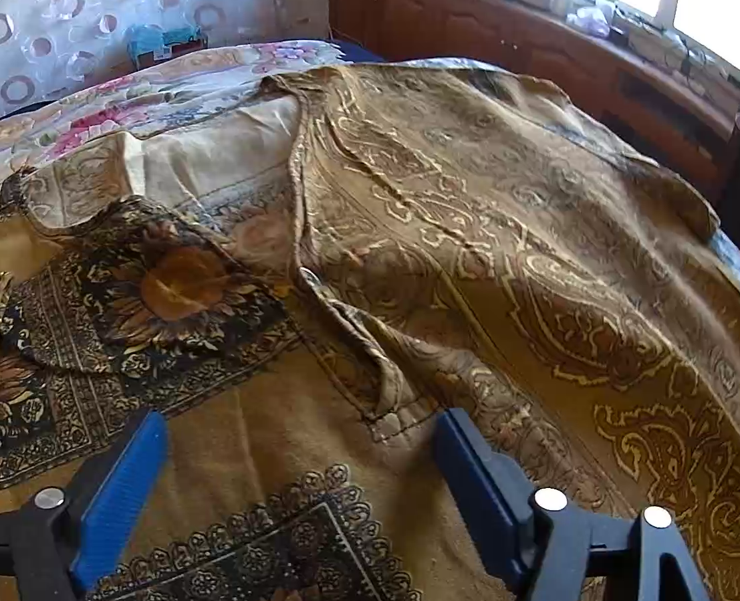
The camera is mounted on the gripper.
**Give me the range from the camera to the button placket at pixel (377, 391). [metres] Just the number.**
0.123

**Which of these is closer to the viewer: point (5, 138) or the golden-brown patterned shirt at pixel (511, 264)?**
golden-brown patterned shirt at pixel (511, 264)

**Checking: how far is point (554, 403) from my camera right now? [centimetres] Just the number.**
13.0

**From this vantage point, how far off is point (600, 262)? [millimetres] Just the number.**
176

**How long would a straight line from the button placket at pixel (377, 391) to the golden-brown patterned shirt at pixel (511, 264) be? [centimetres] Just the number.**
7.4

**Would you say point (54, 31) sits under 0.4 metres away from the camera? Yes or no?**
No

